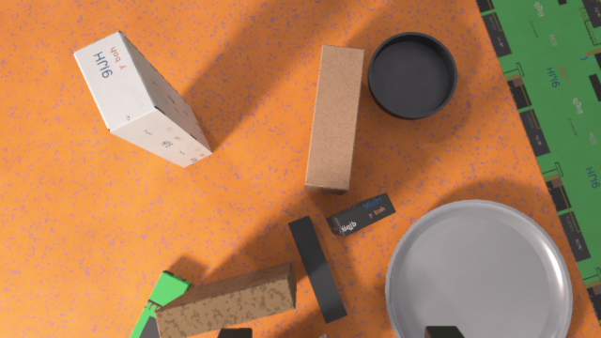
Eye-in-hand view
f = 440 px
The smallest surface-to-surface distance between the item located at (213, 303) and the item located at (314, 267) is 0.8 centimetres.
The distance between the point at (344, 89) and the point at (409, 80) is 8.0 centimetres.
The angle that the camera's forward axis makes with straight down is 7°.
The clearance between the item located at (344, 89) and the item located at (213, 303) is 5.5 centimetres.
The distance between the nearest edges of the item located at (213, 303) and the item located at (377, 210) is 3.8 centimetres.
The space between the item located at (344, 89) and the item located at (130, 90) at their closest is 7.4 centimetres.
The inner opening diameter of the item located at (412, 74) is 6.4 centimetres.
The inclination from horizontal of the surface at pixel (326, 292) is 0°.
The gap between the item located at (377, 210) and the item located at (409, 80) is 6.9 centimetres.
